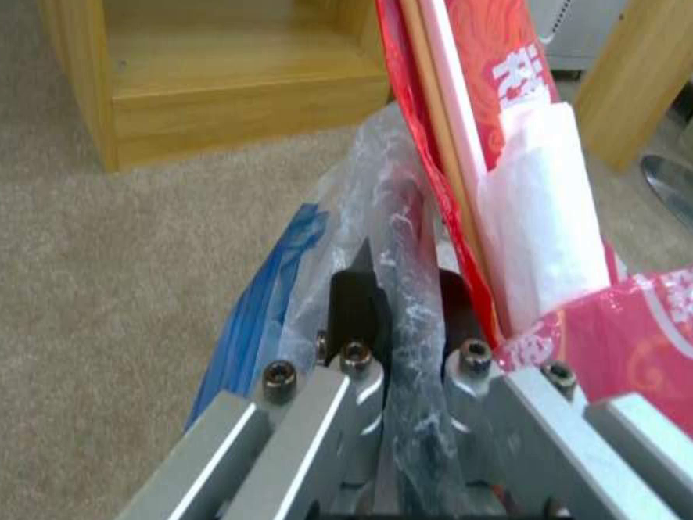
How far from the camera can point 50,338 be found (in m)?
0.395

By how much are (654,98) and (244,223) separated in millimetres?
1206

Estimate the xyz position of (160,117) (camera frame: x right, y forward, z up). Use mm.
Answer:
(-269, 553, 156)

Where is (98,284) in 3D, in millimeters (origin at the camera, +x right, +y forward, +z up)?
(-291, 445, -21)

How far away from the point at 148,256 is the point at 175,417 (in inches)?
7.01

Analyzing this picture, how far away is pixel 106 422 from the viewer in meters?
0.366

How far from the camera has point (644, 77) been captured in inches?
41.97

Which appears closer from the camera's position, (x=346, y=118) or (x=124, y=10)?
(x=124, y=10)

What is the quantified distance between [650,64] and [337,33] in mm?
914

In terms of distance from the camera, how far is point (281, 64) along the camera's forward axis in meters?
0.699

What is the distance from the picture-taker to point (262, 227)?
57.5cm

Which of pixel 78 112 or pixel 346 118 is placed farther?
pixel 346 118

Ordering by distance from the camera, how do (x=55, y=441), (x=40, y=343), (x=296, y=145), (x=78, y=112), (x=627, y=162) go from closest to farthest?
(x=55, y=441) → (x=40, y=343) → (x=78, y=112) → (x=296, y=145) → (x=627, y=162)

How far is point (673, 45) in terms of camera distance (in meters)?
1.010

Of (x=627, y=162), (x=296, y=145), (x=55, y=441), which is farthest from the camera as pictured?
(x=627, y=162)

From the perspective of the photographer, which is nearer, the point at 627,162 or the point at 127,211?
the point at 127,211

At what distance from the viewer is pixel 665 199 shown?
44.69 inches

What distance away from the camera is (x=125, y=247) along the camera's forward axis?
0.484 meters

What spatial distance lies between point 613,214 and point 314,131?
0.819m

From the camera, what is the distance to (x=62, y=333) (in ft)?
1.318

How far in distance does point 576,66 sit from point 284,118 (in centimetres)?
143.0

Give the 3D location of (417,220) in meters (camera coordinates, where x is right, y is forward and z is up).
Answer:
(0.026, 0.134, 0.011)

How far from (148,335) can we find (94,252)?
4.62 inches
